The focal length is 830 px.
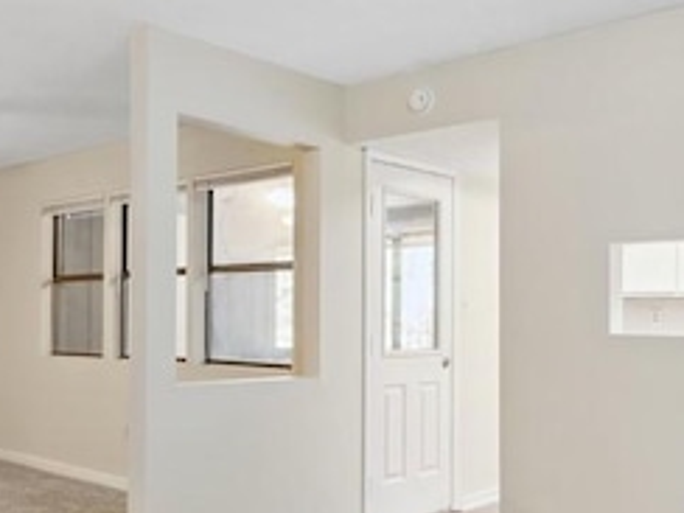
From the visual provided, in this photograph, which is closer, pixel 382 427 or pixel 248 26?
pixel 248 26

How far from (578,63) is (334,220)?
1.48 meters

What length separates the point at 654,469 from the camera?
10.7 ft

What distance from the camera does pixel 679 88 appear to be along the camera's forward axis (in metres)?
3.37

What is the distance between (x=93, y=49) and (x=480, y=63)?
183 cm

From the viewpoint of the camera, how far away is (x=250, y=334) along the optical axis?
516 cm

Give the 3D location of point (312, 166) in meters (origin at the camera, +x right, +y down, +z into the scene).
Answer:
(-0.15, -0.45, 4.49)

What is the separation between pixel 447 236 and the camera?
5.24m

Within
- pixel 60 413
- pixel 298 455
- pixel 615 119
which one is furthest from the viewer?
pixel 60 413

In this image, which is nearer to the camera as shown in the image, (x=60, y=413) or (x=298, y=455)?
(x=298, y=455)

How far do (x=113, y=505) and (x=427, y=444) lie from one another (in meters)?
2.11

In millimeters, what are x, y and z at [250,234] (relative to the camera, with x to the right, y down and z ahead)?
(-564, -114, 5265)

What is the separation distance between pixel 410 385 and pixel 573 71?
2.07m

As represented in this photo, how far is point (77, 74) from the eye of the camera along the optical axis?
179 inches

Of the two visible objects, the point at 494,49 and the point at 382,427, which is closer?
the point at 494,49

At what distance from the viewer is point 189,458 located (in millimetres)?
3672

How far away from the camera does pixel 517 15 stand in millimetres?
3547

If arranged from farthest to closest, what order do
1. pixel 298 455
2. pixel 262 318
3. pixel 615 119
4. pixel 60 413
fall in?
pixel 60 413 → pixel 262 318 → pixel 298 455 → pixel 615 119

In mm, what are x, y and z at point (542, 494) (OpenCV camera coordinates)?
(906, 1080, 3598)

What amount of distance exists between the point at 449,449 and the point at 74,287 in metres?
3.37

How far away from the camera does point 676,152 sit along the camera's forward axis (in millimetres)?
3349

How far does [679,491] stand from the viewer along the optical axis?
319 cm

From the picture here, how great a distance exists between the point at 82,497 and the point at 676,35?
453 cm
